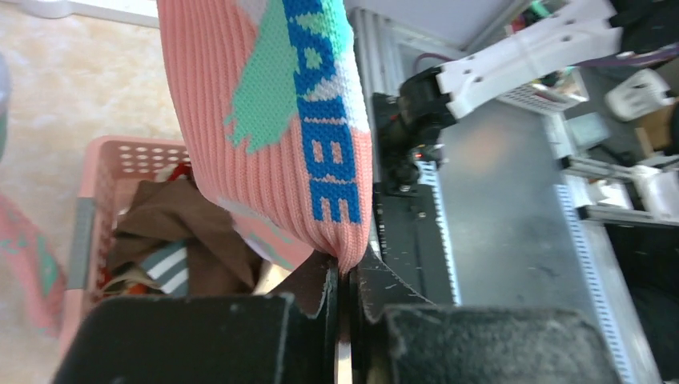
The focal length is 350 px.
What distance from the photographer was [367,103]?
2.026 ft

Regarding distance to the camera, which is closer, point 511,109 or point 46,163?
point 46,163

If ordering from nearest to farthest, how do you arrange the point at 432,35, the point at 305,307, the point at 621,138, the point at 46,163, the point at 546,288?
the point at 305,307, the point at 46,163, the point at 546,288, the point at 432,35, the point at 621,138

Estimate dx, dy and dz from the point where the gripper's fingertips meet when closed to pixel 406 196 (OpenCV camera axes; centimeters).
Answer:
(10.0, -1.2, 41.8)

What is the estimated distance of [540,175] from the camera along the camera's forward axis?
0.76m

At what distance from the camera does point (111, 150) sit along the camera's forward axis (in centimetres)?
34.3

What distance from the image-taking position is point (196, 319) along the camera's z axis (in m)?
0.03

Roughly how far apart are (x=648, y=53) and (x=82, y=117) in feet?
2.18

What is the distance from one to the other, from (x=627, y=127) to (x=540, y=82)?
3124 millimetres

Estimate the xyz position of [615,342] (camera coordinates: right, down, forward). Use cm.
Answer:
(51.2, 28.6, 64.9)

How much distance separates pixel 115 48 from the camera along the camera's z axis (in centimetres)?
45.9

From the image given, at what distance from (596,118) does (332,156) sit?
2.92 meters

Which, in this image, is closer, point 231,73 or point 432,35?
point 231,73

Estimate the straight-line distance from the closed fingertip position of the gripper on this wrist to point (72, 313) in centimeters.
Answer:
26.1

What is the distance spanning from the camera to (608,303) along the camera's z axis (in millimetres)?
685

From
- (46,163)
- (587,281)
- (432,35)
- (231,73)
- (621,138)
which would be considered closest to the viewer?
(231,73)

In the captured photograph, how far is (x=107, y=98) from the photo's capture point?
1.409ft

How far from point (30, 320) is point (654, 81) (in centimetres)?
404.8

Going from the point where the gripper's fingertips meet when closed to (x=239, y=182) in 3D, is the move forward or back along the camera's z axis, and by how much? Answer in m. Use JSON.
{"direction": "back", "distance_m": 0.041}

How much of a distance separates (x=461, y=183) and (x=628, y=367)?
1.521ft

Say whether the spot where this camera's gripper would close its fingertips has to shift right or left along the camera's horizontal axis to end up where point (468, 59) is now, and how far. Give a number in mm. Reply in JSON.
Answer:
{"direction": "right", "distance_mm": 165}

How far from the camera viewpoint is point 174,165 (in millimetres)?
389

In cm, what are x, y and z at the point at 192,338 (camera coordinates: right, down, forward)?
(-1.4, 1.4, 3.2)

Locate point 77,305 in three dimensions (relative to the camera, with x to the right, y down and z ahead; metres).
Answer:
(-0.215, 0.091, 0.275)

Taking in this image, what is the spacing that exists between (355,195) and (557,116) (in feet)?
3.22

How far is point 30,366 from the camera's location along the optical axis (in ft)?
1.02
